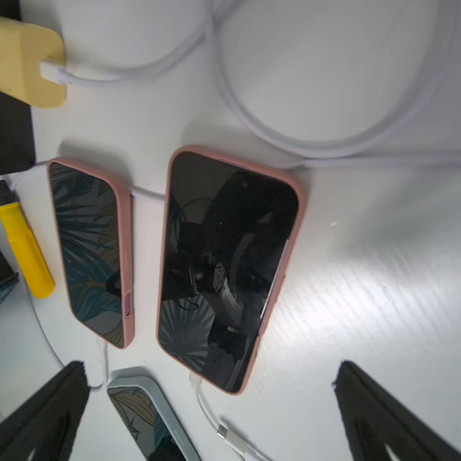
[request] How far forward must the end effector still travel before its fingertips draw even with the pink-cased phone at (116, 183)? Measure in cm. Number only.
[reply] 10.2
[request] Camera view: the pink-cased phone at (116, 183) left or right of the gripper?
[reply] left
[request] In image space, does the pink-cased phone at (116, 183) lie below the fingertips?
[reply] no
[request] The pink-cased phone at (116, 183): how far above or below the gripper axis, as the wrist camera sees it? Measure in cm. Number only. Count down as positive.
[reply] -3.6
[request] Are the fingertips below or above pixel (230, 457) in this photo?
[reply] above
